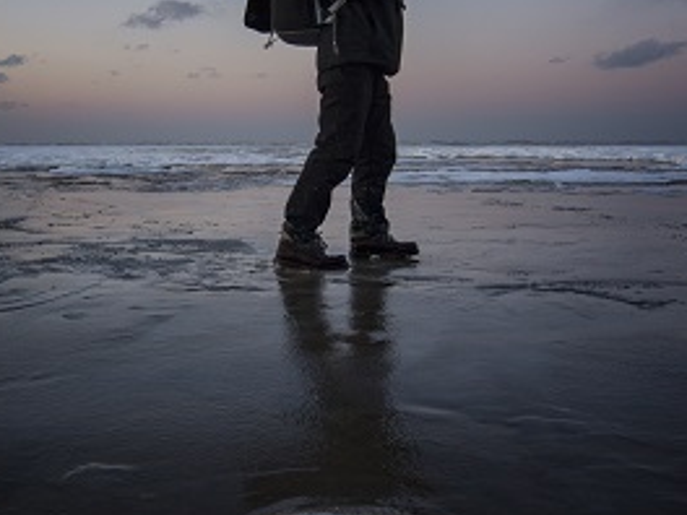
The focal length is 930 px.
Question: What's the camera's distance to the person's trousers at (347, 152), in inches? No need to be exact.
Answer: 162 inches

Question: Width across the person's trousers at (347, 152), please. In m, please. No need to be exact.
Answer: 0.37 meters

